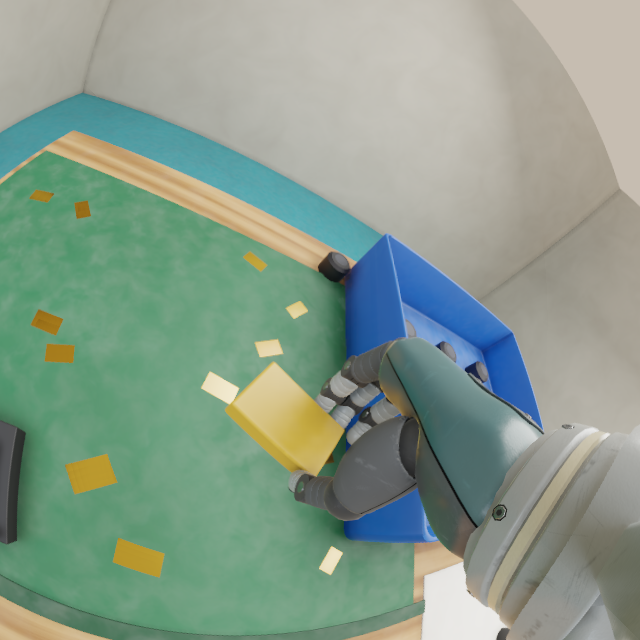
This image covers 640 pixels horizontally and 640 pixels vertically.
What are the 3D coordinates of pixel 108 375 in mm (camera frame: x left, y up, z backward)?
(257, -68, -283)

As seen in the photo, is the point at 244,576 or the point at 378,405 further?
the point at 244,576

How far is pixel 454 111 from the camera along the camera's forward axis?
176.9 centimetres

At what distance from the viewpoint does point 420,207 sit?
2.55 metres

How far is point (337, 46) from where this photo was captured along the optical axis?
146.0 centimetres

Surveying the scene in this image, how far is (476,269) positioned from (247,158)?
2779mm

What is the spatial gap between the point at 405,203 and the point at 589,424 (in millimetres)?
2764

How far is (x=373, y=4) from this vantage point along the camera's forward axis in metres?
1.15

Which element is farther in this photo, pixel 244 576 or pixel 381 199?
pixel 381 199

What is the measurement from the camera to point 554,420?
6.710ft

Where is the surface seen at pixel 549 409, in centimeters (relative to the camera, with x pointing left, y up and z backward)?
(-227.1, -88.6, -214.0)

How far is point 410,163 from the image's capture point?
2210 mm

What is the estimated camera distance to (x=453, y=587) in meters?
0.36

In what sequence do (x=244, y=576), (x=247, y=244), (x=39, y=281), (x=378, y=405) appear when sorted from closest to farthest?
(x=378, y=405)
(x=244, y=576)
(x=39, y=281)
(x=247, y=244)

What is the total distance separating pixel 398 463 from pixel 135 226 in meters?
0.51

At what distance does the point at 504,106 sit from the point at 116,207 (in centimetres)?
278.8

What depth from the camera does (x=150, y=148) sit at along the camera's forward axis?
1.60 m

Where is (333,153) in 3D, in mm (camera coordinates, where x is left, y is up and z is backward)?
(-116, 1425, -2199)

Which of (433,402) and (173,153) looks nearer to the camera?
(433,402)

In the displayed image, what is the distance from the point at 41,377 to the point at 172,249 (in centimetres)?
29.1

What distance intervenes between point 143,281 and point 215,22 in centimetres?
241.4

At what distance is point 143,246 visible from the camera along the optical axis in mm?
401

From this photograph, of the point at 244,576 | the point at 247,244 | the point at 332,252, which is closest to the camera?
the point at 244,576
